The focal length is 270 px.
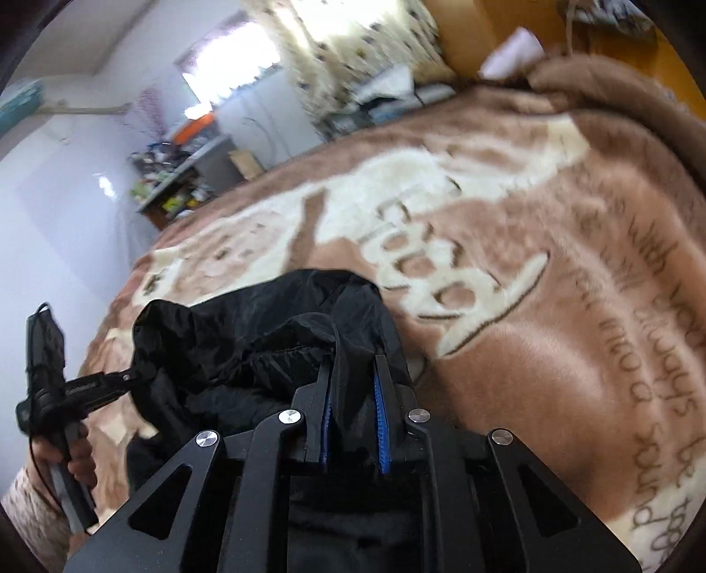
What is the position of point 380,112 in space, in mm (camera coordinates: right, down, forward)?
(139, -895, 1107)

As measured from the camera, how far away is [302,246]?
1.600 ft

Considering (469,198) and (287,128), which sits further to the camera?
(287,128)

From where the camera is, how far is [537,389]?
0.18 meters

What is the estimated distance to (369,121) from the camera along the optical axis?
1160mm

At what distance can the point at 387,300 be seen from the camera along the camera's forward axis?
322mm

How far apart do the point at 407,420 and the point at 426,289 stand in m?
0.25

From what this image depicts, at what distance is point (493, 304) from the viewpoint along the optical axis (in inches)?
9.96

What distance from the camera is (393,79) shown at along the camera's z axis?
1049mm

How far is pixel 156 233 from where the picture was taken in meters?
1.64

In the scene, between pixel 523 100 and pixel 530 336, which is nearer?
pixel 530 336

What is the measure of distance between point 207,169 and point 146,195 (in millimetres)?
639

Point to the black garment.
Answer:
(247, 334)

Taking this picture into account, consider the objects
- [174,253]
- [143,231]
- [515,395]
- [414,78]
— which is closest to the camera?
[515,395]

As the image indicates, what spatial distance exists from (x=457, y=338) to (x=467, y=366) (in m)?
0.03

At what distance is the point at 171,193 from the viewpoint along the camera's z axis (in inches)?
60.41

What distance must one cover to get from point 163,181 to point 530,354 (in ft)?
7.01

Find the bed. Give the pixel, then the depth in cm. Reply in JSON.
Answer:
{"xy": [551, 287], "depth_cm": 23.1}

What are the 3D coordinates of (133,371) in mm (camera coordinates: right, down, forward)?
(-217, 75, 198)
